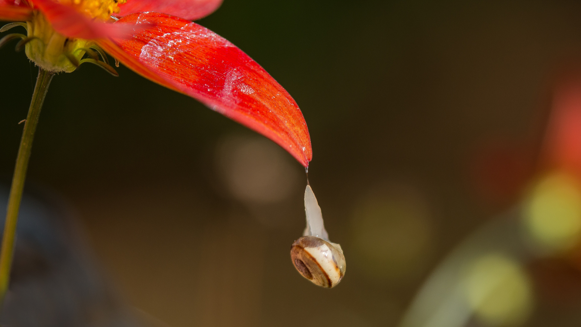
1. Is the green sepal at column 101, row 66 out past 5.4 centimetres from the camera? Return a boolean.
True
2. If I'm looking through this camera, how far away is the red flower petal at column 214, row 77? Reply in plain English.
I'd say 9.5 centimetres.
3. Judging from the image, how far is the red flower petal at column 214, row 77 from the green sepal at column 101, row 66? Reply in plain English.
Around 1.9 centimetres, point to point.
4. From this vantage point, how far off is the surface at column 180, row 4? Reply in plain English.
That's 11.3 centimetres.
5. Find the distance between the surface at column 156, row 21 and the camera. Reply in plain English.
That's 10.5 centimetres.
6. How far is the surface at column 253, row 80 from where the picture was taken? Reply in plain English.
That's 9.4 centimetres.
